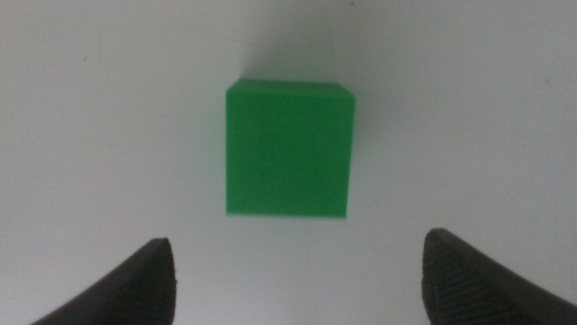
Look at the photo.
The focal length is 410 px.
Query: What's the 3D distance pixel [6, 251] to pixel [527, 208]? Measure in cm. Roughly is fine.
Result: approx. 28cm
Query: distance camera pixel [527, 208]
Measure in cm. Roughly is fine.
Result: approx. 22cm
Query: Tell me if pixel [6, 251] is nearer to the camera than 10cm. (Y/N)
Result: N
